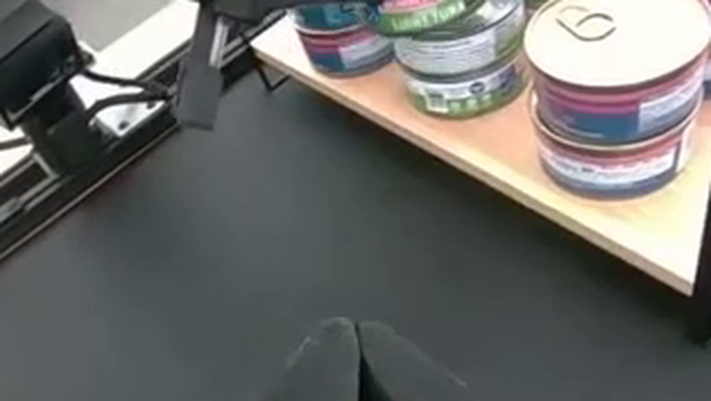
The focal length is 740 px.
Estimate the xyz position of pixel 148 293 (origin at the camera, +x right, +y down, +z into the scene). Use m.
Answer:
(-0.146, 0.065, 0.504)

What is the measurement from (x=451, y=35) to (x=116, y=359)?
0.966 feet

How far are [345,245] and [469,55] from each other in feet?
0.476

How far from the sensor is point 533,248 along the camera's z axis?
45.5 cm

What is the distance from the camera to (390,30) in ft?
1.466

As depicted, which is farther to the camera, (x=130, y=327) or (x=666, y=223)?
(x=130, y=327)

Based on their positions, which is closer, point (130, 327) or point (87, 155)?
point (130, 327)

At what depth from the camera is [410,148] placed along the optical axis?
0.537 meters

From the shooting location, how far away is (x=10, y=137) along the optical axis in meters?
0.680

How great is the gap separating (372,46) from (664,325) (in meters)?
0.257

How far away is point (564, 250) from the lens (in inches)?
17.65

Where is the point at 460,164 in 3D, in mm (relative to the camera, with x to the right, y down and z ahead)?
(64, -22, 463)

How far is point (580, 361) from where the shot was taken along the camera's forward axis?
0.399 metres

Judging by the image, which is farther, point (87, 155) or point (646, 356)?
point (87, 155)

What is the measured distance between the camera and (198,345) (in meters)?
0.464

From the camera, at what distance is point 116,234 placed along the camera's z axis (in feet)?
1.809

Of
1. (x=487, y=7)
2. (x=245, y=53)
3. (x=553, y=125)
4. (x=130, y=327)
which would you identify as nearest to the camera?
(x=553, y=125)

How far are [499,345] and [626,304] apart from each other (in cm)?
7.2

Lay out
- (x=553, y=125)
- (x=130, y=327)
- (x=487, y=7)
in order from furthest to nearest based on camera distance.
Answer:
(x=130, y=327)
(x=487, y=7)
(x=553, y=125)

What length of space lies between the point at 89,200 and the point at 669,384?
0.437 meters

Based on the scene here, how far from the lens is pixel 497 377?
40.4 centimetres

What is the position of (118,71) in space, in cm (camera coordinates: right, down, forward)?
(-23.1, -12.5, 69.9)

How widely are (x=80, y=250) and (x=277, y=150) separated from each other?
0.561 ft
